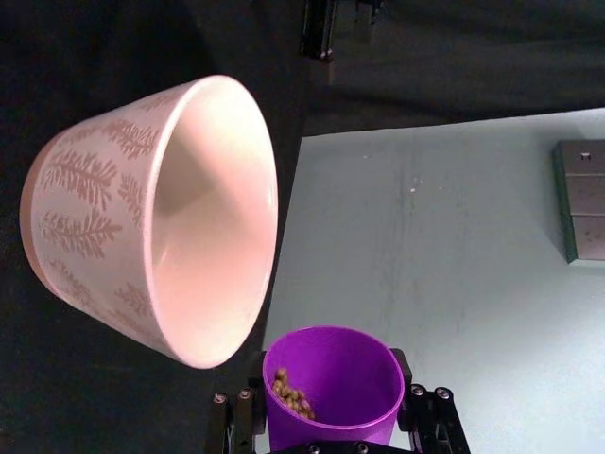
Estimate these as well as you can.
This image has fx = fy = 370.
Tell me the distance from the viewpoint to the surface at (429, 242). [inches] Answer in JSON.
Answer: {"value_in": 30.0}
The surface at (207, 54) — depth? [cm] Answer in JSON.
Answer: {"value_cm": 29.4}
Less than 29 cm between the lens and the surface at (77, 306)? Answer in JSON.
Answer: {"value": true}
